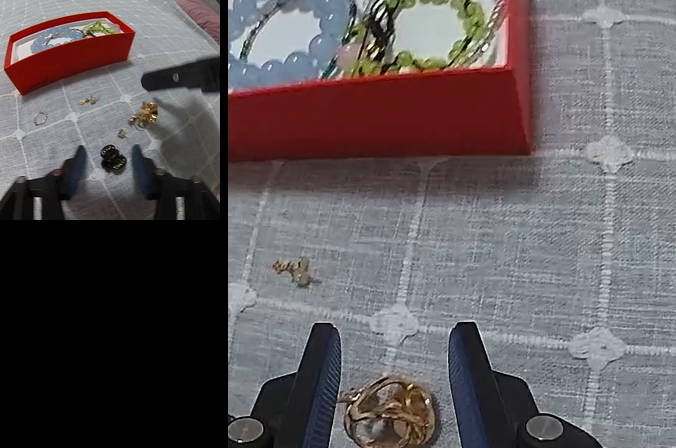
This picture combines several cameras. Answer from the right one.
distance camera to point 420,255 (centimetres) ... 18.1
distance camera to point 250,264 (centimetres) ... 19.5
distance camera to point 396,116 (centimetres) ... 16.6
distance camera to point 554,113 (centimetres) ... 18.6
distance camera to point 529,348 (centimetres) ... 15.7
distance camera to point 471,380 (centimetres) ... 9.7
